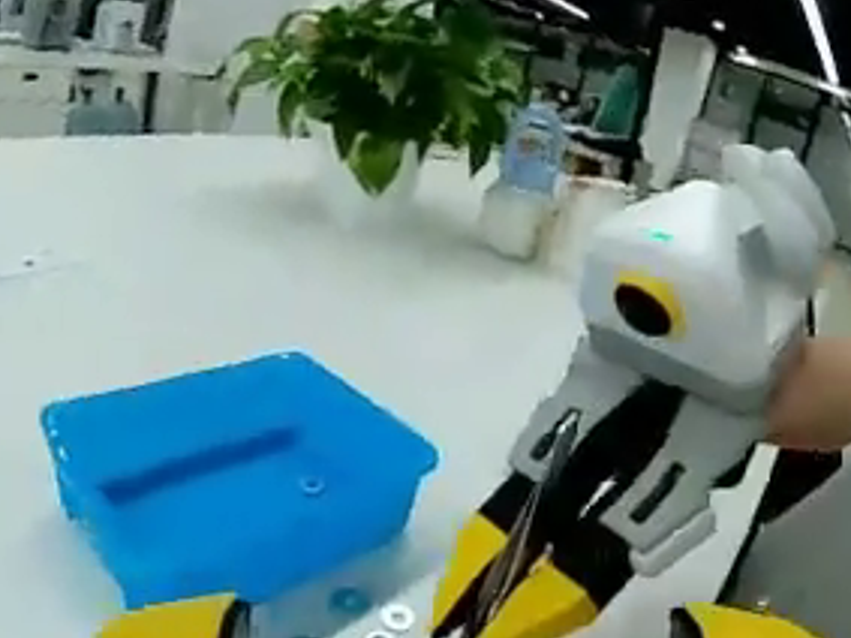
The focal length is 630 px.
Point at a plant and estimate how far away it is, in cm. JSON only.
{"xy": [383, 73], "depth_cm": 68.4}
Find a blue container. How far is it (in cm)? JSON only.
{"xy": [242, 480], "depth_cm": 31.9}
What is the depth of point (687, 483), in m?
0.198
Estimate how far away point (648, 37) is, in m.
1.956
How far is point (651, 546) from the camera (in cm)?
18.9
